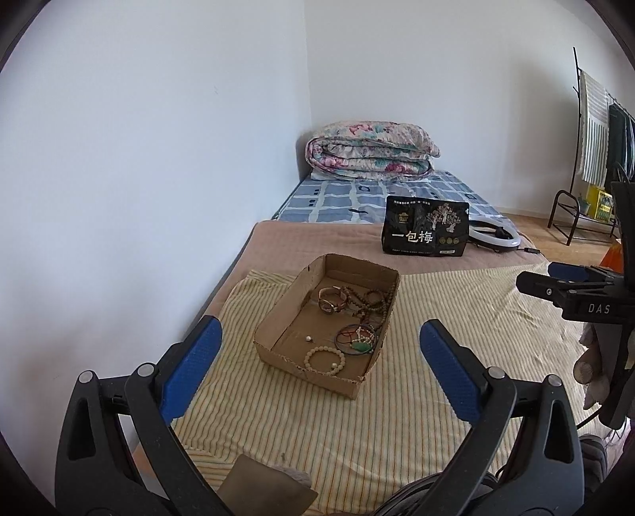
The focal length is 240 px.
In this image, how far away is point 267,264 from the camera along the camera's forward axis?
592mm

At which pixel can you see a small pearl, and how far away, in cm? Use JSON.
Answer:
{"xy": [308, 338], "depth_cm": 38.6}

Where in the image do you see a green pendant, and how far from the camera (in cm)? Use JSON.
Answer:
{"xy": [362, 345], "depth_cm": 37.0}

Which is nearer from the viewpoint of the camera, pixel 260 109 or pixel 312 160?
pixel 260 109

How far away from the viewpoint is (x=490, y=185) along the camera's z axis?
1.599 metres

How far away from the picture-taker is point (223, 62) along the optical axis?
442 millimetres

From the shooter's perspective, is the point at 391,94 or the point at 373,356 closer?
the point at 373,356

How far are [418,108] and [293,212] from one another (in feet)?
4.217

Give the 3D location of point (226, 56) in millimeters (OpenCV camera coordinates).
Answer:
(-235, -491, 443)

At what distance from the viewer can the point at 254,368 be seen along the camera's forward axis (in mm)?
346

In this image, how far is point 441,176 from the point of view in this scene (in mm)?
1430

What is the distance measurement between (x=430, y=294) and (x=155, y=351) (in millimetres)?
543

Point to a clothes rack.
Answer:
[579, 119]

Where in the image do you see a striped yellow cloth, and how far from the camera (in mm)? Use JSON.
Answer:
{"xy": [437, 310], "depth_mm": 435}

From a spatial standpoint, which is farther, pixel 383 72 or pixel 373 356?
pixel 383 72

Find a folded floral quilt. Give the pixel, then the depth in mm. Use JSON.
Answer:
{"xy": [371, 151], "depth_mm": 1215}

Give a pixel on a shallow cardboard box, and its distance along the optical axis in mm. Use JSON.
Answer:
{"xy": [274, 318], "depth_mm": 379}

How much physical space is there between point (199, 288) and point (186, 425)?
28.8 cm

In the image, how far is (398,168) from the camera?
1238mm

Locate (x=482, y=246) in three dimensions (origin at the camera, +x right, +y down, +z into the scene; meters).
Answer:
(0.499, -0.012, 0.622)

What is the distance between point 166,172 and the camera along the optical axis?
0.350 metres

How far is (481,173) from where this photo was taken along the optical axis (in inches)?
61.66

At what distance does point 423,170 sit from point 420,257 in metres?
0.845
